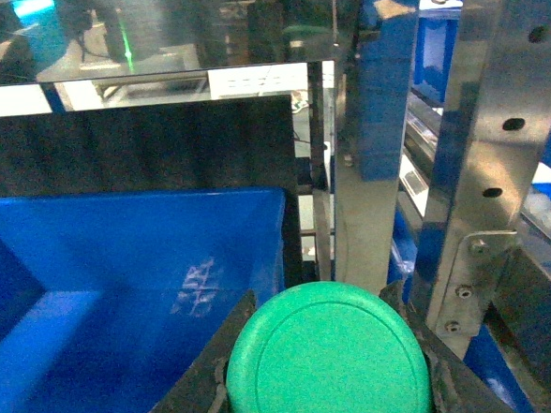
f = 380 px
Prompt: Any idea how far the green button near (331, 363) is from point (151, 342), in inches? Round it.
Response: 19

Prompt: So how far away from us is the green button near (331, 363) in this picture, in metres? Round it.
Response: 0.07

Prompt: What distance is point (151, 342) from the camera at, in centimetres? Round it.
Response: 50

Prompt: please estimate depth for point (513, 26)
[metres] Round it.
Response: 0.19

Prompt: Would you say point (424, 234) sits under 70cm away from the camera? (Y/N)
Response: Y

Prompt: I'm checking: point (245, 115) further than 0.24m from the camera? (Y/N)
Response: Y

